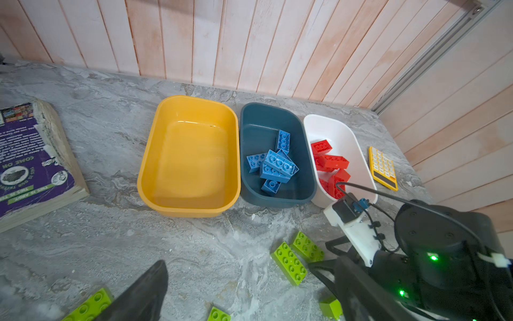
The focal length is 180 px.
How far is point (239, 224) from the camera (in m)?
0.353
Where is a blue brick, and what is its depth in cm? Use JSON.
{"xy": [269, 187], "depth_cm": 39.2}
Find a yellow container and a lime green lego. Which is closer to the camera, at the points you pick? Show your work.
Yellow container: pixel (189, 173), depth ≈ 37.5 cm
Lime green lego: pixel (292, 269), depth ≈ 32.1 cm
Comparison: 32.1 < 37.5
Closer: lime green lego
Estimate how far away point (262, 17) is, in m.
0.457
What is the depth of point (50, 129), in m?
0.311
